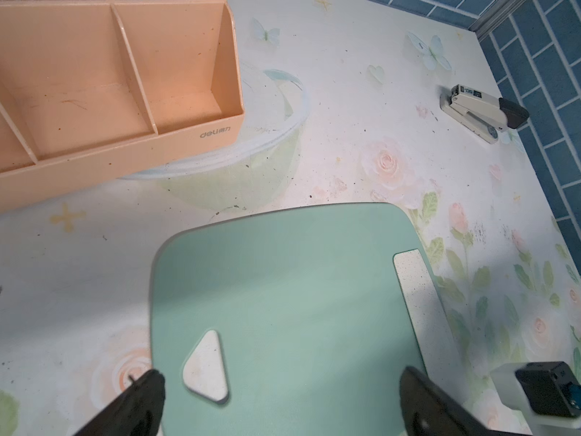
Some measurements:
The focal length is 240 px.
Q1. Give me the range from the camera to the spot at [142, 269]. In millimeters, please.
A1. 204 millimeters

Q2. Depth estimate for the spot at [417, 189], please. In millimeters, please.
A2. 378 millimeters

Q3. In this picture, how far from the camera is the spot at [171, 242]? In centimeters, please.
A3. 21.8 centimeters

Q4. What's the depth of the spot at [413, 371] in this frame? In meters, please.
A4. 0.087 meters

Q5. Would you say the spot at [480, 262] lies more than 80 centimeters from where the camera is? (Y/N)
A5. N

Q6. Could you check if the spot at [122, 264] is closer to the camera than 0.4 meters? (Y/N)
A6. Y

